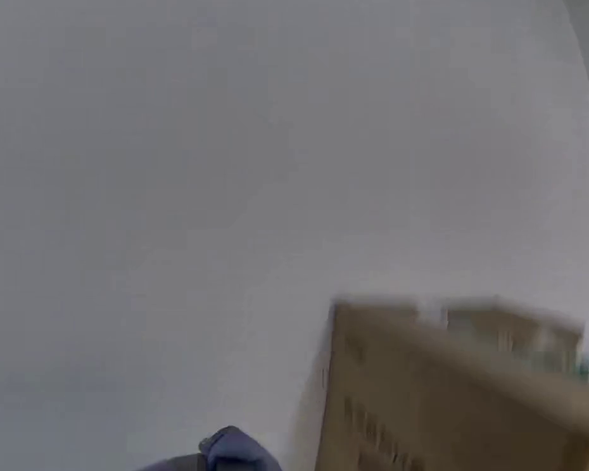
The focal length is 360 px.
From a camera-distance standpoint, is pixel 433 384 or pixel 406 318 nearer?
pixel 433 384

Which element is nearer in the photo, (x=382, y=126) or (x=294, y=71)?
(x=294, y=71)

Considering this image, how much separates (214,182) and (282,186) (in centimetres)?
13.8

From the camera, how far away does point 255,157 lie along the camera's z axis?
0.717m

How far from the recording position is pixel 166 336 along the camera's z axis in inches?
26.15

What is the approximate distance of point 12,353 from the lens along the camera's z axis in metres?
0.543

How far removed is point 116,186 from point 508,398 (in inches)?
27.52

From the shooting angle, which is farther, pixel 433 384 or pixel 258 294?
pixel 258 294

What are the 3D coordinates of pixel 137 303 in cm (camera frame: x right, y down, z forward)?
(-30.3, 12.8, 64.2)

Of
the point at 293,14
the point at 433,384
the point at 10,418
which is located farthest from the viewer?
the point at 293,14

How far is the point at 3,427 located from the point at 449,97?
1352 mm

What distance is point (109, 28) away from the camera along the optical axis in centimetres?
60.9

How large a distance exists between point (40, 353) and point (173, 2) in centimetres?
79.5

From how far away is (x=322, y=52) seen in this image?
761mm

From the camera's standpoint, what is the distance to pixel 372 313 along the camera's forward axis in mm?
656

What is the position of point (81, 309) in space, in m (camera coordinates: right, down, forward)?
(-0.411, 0.134, 0.600)

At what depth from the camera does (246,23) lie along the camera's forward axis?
704mm

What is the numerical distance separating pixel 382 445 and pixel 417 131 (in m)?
0.691

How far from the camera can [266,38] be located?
2.360ft

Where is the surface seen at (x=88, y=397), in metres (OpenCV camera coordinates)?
(-0.422, 0.330, 0.602)

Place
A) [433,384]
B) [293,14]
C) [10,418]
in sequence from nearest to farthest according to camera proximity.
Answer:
[433,384] → [10,418] → [293,14]

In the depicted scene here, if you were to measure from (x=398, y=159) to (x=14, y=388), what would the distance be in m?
1.001

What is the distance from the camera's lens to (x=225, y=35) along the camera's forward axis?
0.690m
